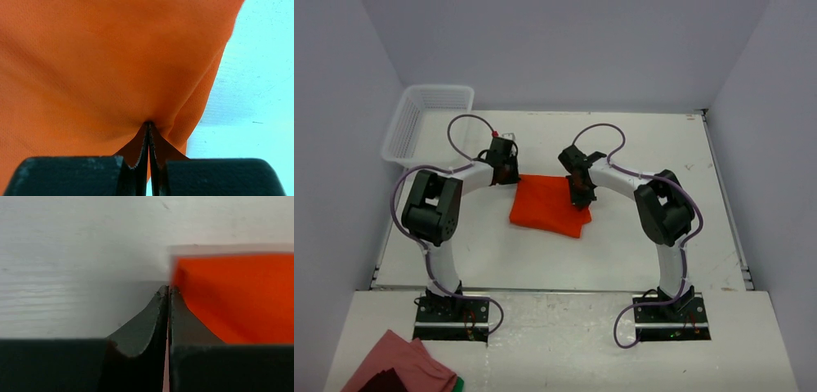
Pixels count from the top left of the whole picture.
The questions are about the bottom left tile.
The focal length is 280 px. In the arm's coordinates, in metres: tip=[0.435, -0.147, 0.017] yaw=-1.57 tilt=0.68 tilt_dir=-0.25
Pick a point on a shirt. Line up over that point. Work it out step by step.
Shirt: at (290, 322)
Going straight down, the gripper lands at: (164, 302)
Gap right in the image ≈ 0.078 m
Gap up in the image ≈ -0.017 m
Image right, in the arm's axes = (cos(yaw), sin(yaw)) = (cos(-1.57), sin(-1.57)) = (0.001, -1.000)
Image up, in the arm's axes = (-sin(yaw), cos(yaw)) = (1.000, 0.001)
Move = gap right * image right + gap up * image up = 0.078 * (0.001, -1.000) + (-0.017) * (1.000, 0.001) = (-0.017, -0.078) m
New position = tip + move = (0.435, -0.147) + (-0.017, -0.078) = (0.418, -0.225) m
Distance to move = sqrt((-0.017)^2 + (-0.078)^2) = 0.080 m
Lined up before moving (within 0.02 m)? 0.080 >= 0.02, so no
